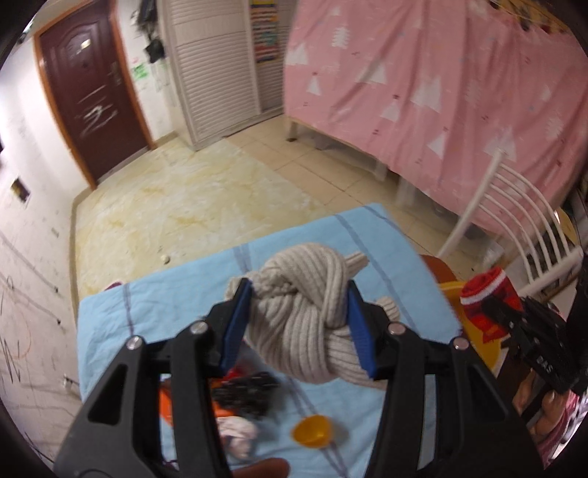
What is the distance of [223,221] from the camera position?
135.2 centimetres

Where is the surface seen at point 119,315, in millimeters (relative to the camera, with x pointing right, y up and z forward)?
(-270, -127, 247)

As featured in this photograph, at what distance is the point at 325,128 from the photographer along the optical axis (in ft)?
4.917

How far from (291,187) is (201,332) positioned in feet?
4.881

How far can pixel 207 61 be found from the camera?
1363mm

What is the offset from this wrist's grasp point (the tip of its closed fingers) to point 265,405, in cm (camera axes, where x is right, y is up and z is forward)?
(-3.4, -15.2, 5.9)

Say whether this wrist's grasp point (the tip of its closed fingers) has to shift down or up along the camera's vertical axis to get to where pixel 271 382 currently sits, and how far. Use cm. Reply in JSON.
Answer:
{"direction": "down", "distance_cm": 11.7}

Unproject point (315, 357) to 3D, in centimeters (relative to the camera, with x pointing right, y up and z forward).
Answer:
(0.8, -5.7, 9.2)

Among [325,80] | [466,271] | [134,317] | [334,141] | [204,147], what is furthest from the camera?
[204,147]

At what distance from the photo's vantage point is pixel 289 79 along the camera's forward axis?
1.431 meters

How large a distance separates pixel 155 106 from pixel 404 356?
2629mm

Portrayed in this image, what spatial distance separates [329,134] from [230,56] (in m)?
1.159

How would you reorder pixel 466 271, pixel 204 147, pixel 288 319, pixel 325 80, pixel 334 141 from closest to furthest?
pixel 288 319
pixel 466 271
pixel 325 80
pixel 334 141
pixel 204 147

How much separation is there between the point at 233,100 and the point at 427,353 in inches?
88.83

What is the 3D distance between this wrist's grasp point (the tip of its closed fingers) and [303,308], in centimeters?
2.5

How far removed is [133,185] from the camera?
164.9 cm

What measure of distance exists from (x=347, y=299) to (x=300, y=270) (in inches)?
1.07

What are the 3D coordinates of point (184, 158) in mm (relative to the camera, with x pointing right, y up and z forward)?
(-1041, 681, 1828)

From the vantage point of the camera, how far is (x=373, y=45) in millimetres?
926

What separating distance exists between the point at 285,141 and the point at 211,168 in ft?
2.283

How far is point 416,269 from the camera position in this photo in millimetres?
295

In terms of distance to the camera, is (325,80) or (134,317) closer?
(134,317)

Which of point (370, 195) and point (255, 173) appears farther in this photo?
point (255, 173)

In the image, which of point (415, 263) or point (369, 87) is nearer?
point (415, 263)

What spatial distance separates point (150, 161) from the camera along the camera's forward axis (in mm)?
1856

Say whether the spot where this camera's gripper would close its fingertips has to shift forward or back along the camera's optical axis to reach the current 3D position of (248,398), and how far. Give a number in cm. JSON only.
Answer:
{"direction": "forward", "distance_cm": 4.5}

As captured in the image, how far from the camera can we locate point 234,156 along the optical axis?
70.43 inches
